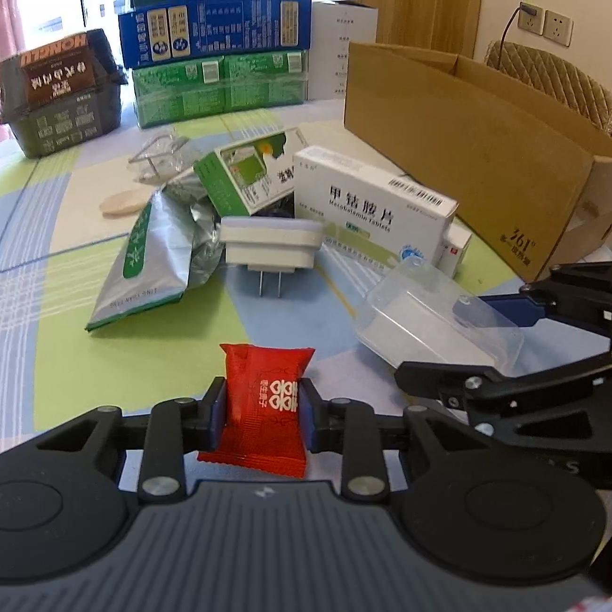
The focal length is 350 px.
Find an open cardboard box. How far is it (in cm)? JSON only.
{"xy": [483, 156], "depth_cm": 24.4}
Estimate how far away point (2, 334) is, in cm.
21.8
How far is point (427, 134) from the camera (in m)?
0.30
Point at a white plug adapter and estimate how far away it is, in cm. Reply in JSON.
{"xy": [271, 245], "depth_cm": 20.8}
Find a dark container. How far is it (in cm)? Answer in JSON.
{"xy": [59, 103], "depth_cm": 36.9}
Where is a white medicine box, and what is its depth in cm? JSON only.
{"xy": [375, 207], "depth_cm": 21.9}
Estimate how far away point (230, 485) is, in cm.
6.1
